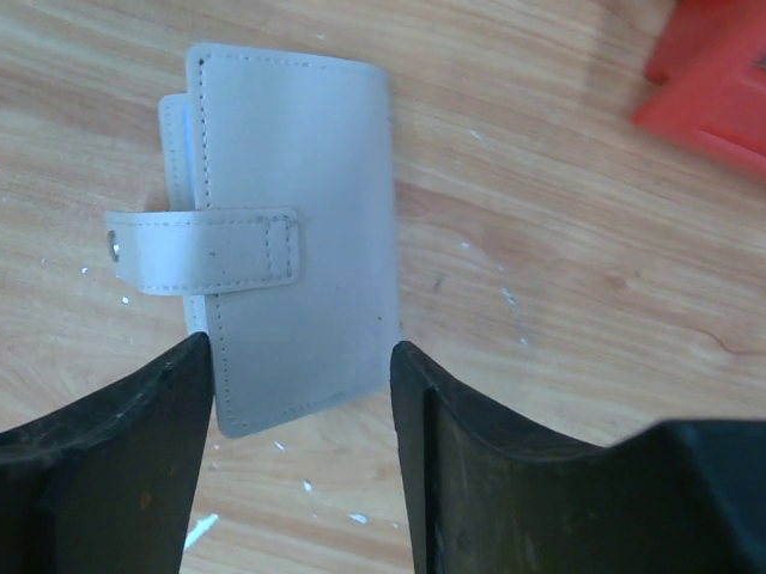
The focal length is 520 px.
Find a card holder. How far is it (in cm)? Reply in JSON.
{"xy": [298, 203], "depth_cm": 15.5}
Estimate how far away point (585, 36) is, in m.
0.183
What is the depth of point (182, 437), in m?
0.117
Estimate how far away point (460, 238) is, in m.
0.193
